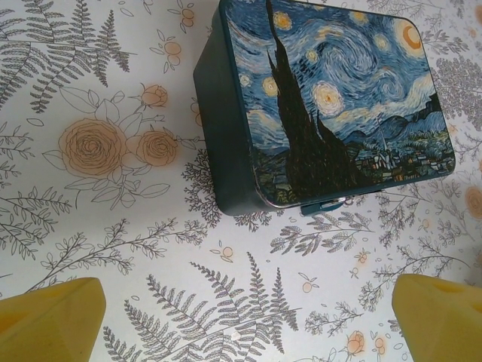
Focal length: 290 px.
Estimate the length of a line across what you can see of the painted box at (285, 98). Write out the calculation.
True span ≈ 18.1 cm
Endpoints: (201, 114), (429, 73)
Span in pixels = sqrt((429 - 201)^2 + (114 - 73)^2) = 232 px
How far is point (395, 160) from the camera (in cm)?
19.5
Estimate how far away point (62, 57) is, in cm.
19.6
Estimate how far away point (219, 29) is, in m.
0.17
